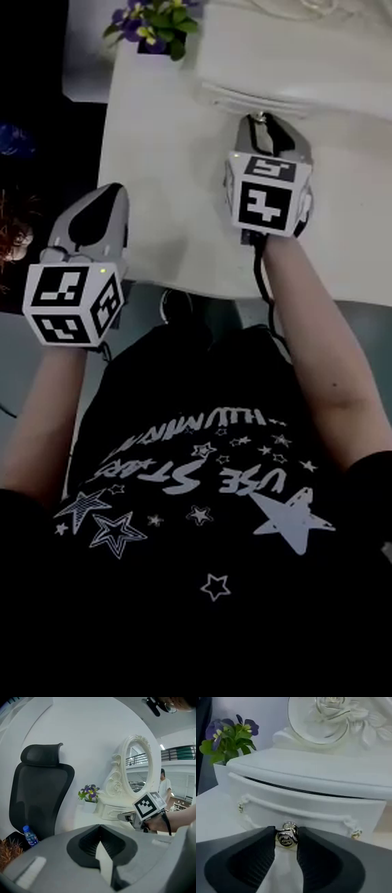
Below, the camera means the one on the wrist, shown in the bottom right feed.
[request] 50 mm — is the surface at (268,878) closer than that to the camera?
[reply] Nope.
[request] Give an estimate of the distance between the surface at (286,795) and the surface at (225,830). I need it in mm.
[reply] About 116 mm.
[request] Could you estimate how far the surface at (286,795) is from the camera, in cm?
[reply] About 10.4 cm.
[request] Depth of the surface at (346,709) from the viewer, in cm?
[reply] About 14.6 cm.
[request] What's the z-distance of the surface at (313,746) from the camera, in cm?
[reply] About 20.0 cm.
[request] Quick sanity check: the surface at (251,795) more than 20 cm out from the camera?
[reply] Nope.
